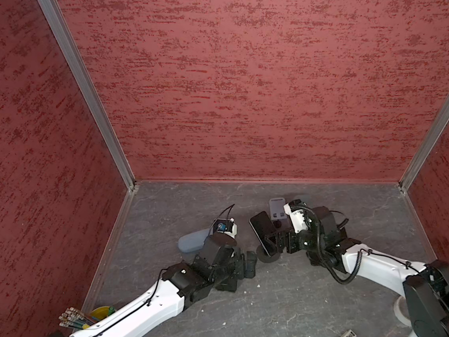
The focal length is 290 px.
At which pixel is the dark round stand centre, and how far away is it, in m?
(261, 253), 0.978 m
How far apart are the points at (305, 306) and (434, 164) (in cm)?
73.0
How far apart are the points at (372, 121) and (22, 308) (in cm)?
117.6
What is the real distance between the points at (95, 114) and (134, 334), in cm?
82.1
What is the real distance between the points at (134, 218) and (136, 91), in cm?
46.7
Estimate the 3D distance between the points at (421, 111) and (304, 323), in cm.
82.3
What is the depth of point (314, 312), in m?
0.89
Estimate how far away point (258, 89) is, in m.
0.93
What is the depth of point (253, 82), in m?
0.92
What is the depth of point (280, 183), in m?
1.24
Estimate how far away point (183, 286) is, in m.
0.55
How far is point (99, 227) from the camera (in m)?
1.04
